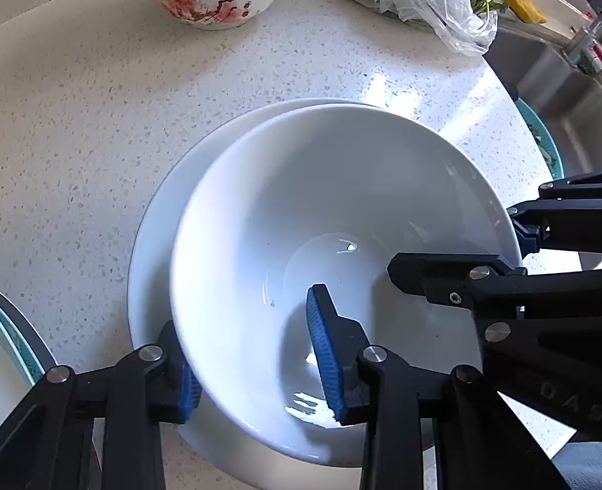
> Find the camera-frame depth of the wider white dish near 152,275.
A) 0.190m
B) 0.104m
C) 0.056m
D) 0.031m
B
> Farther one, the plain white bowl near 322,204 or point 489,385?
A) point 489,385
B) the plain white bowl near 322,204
B
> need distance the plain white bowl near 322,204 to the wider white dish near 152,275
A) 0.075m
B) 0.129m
A
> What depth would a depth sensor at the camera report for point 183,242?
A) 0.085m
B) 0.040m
A
